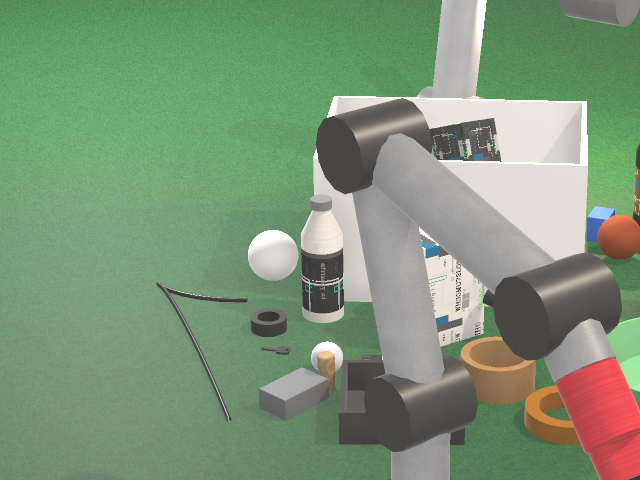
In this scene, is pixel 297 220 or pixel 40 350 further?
pixel 297 220

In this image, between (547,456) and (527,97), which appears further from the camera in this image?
(527,97)

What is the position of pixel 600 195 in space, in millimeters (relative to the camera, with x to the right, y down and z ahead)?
(456, -72, 3015)

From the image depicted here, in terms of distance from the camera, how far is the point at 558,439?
90.19 inches

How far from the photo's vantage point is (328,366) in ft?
7.870

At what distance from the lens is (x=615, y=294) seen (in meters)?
1.829

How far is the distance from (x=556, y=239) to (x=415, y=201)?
2.295 feet

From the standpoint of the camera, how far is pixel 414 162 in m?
1.953

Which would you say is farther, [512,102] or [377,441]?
[512,102]

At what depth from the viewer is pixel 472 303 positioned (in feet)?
8.329

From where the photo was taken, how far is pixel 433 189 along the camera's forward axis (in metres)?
1.925

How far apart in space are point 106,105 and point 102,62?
0.837 feet

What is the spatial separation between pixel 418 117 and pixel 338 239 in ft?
1.914

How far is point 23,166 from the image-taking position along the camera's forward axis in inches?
125.15

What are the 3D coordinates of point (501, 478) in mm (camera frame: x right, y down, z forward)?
(217, 286, 2221)

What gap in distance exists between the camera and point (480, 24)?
2931 mm

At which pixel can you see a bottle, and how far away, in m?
(322, 264), 2.573 m

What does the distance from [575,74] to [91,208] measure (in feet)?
3.485
